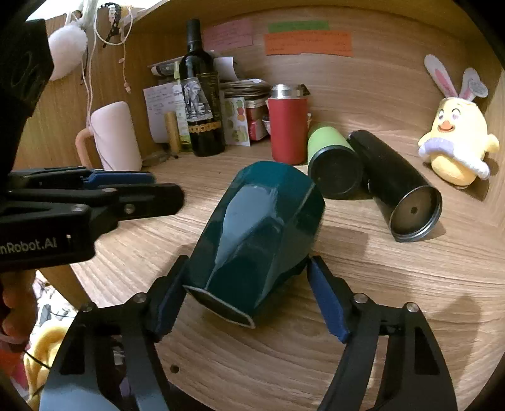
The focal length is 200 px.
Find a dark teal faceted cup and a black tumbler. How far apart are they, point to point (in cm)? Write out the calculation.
Dark teal faceted cup: at (258, 234), depth ≈ 9.0 cm
Black tumbler: at (397, 190), depth ≈ 13.0 cm
Offset across the image ≈ 12.6 cm
Depth offset = 13.0 - 9.0 = 4.0 cm
Straight-line distance = √(offset across the image² + depth offset²) = √(12.6² + 4.0²) = 13.2 cm
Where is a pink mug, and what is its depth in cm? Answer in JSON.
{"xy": [113, 139], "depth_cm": 26.9}
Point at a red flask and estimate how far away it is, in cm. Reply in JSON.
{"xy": [288, 126], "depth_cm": 26.5}
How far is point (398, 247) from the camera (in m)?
0.14
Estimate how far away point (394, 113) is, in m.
0.30
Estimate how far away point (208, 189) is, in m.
0.26
